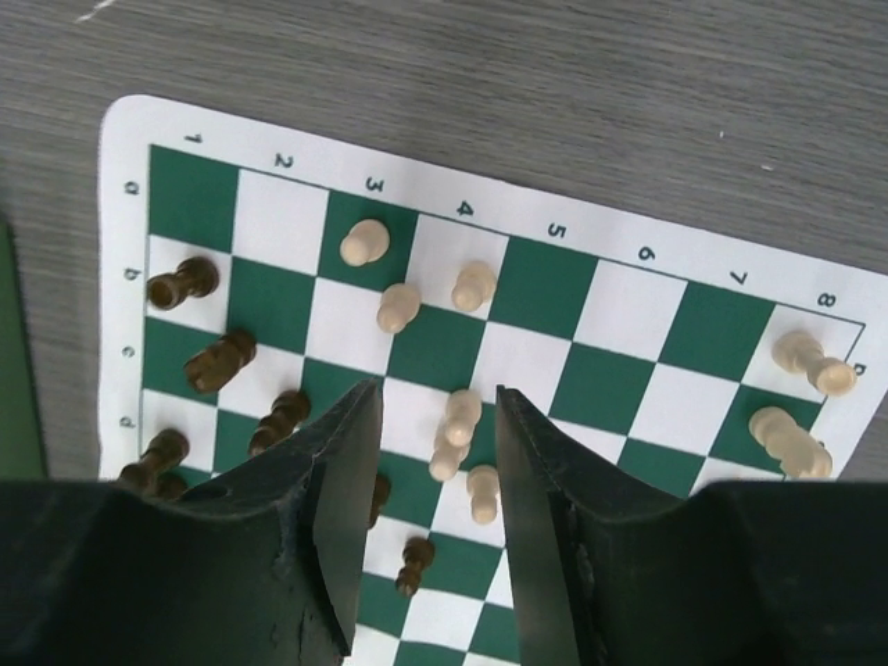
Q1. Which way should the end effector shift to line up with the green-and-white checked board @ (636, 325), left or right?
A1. right

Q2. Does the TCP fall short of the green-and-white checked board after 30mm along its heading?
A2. Yes.

